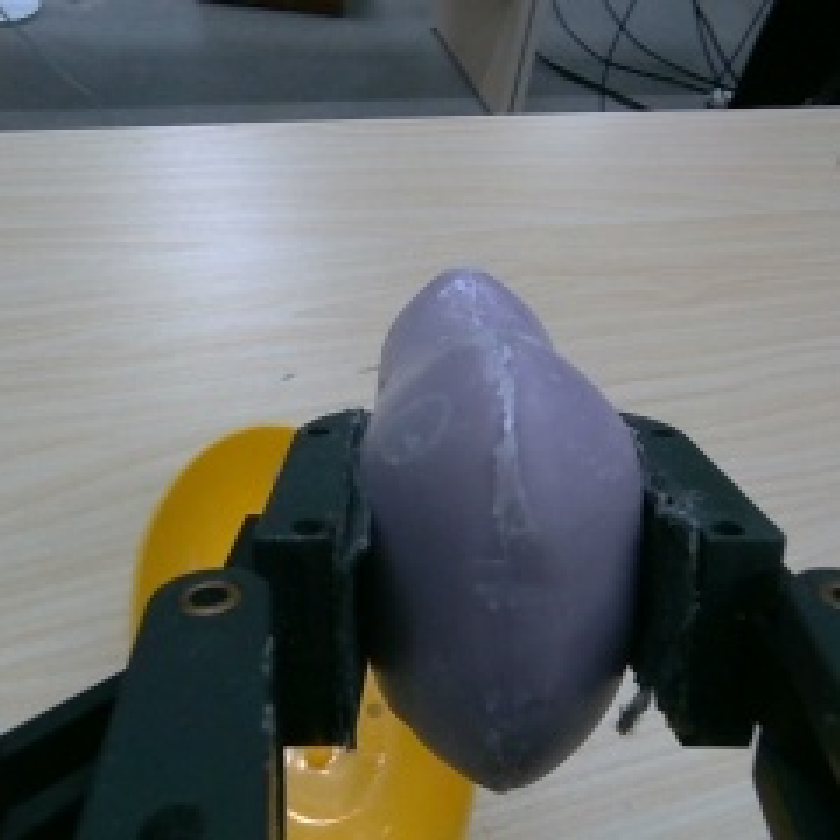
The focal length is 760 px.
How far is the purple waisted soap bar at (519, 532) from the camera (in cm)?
8.1
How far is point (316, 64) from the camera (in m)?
1.973
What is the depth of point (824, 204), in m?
0.450
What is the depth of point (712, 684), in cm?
7.6
